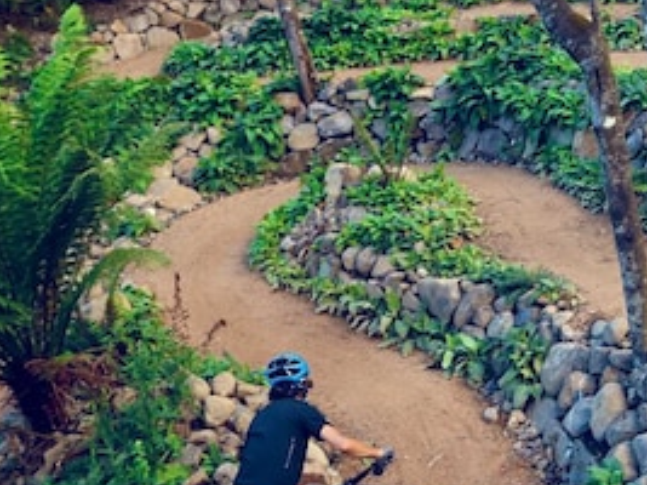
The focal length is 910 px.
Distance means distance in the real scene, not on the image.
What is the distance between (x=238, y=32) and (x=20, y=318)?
42.9ft

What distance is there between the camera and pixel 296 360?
604 cm

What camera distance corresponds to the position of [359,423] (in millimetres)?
8567

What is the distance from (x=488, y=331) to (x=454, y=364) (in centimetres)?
48

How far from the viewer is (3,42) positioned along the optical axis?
1855 cm

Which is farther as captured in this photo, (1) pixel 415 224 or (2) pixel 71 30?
(1) pixel 415 224

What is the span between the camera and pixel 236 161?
597 inches

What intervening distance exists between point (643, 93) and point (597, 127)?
18.5 ft

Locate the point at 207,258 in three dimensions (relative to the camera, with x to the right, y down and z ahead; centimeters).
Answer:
(-143, 24, 1283)

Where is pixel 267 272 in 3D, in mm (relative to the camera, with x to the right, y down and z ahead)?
(-596, 400, 11872)

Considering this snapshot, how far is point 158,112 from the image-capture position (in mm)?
16244

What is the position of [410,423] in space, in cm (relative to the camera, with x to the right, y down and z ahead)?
(86, 169, 842)

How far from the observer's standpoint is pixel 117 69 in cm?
1934

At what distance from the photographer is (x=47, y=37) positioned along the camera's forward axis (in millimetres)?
19307

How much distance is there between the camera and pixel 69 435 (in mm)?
7822

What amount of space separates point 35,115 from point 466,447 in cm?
447

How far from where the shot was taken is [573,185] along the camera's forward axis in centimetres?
1127

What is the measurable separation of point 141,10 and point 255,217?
335 inches

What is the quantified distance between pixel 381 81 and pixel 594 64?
914 cm
